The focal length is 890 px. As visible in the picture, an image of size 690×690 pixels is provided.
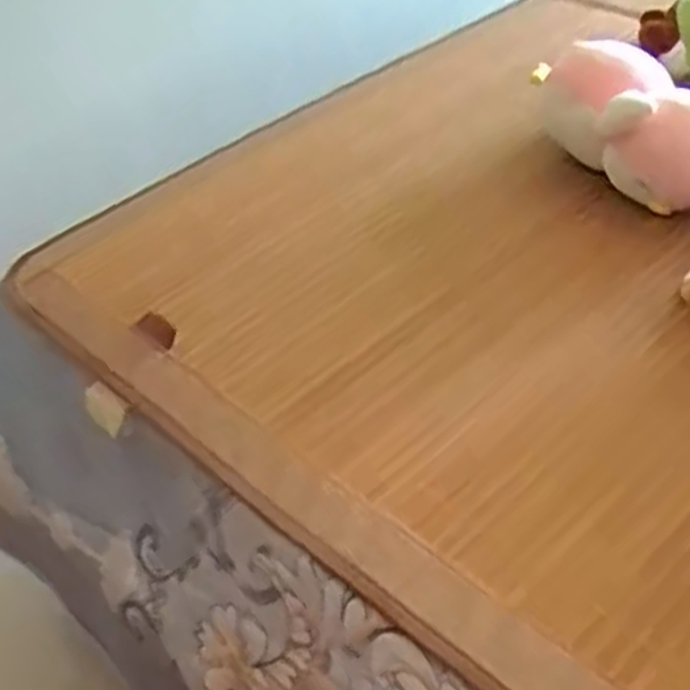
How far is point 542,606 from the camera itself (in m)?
0.55

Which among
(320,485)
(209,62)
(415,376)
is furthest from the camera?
(209,62)

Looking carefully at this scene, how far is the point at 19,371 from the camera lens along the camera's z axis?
826 mm

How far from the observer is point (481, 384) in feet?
2.28

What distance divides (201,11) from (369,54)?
0.60 m

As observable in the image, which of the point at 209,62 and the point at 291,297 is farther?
the point at 209,62

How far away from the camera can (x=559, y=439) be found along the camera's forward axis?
0.65 meters

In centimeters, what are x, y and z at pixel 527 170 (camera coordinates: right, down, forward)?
(19.1, -18.3, 92.8)

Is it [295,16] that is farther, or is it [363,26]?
[363,26]

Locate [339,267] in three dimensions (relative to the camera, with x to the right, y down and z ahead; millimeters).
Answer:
(-5, -71, 816)

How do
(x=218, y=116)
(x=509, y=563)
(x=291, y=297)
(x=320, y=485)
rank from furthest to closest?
(x=218, y=116) → (x=291, y=297) → (x=320, y=485) → (x=509, y=563)

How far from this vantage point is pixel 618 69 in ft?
2.83

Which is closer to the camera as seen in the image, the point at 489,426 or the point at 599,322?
the point at 489,426

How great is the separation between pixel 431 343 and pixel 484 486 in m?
0.16

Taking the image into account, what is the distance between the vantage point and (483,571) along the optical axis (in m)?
0.57

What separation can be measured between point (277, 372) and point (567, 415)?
22.9 cm

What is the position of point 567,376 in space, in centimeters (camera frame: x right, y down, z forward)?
(17.5, 2.5, 70.3)

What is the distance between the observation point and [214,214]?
87.6 centimetres

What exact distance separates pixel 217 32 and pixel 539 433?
79.2cm

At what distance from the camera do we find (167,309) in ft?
2.59

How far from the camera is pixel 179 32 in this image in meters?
1.11

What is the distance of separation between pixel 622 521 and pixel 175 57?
33.24 inches

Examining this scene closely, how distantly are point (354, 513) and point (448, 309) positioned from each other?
9.17 inches
